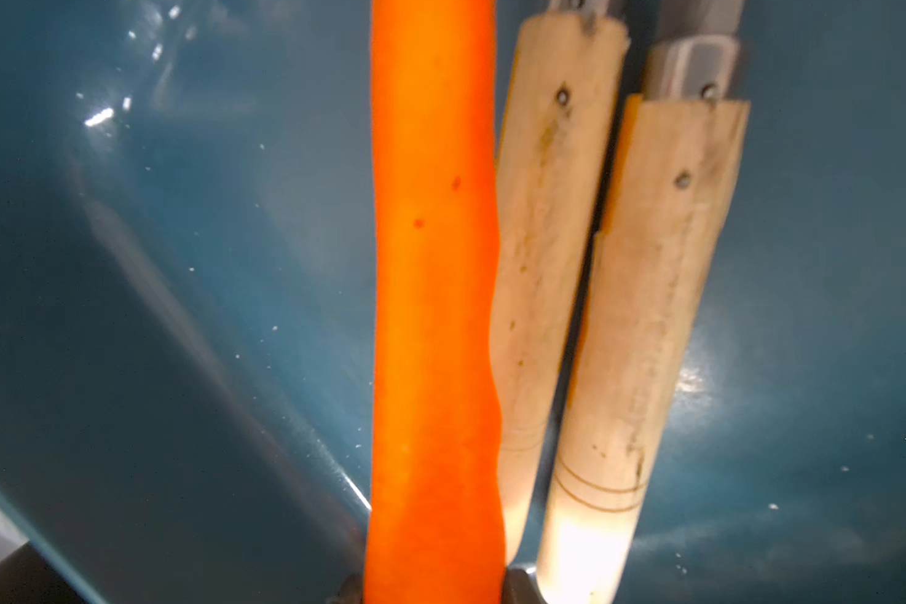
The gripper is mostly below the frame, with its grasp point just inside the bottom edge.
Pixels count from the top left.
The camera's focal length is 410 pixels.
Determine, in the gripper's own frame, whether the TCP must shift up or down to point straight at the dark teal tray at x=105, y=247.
Up

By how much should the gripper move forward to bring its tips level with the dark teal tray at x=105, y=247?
Around 7.0 cm

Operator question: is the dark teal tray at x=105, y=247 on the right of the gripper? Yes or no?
No

